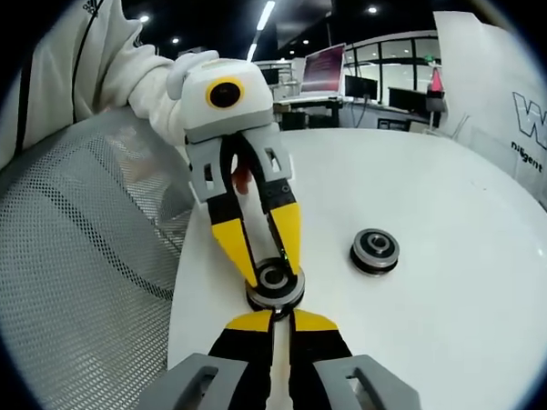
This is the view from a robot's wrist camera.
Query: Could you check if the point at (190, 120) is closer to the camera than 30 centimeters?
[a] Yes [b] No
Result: a
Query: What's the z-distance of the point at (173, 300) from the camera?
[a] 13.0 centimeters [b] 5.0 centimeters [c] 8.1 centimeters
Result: a
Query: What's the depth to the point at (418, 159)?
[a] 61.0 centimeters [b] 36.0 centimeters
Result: b
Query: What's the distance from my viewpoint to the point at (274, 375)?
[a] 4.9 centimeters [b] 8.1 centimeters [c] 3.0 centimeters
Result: b
